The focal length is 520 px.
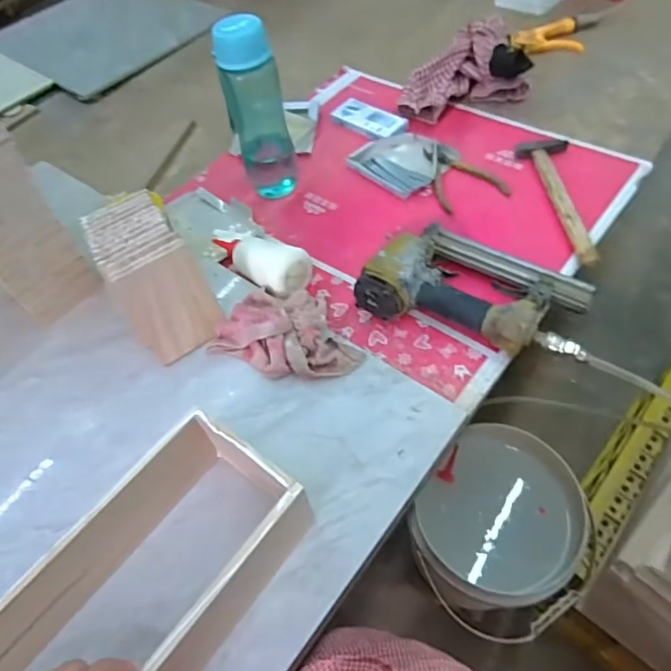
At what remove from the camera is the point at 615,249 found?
162.4cm

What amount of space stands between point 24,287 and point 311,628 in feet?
1.535

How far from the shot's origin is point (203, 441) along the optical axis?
0.497 m

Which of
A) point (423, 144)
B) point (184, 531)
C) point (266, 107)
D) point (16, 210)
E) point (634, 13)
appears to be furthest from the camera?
point (634, 13)

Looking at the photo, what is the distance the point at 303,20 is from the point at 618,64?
27.75 inches

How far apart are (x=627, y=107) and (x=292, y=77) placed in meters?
0.781

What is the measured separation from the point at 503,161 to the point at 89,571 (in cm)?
73.5

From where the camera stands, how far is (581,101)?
0.855 m

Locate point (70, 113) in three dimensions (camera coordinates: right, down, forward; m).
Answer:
(-0.505, -0.424, 0.982)

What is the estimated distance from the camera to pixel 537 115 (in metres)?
0.851

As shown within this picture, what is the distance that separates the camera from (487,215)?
0.714 meters

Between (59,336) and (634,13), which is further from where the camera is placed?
(634,13)

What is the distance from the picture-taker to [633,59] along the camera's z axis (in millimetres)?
920

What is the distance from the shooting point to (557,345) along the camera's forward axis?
0.528 metres

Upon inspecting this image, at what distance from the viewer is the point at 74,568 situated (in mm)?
423

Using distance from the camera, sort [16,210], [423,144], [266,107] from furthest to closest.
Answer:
[423,144]
[266,107]
[16,210]

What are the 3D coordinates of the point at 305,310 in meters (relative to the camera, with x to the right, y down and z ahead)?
(-0.035, -0.029, 0.599)

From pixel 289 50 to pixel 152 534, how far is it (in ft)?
3.836

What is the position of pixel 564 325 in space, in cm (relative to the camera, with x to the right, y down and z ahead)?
(64.6, -2.9, 145.6)

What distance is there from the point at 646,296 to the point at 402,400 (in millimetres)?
1245

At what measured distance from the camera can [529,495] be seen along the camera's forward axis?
81.4cm

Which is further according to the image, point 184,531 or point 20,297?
point 20,297

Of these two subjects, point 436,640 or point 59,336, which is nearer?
point 59,336
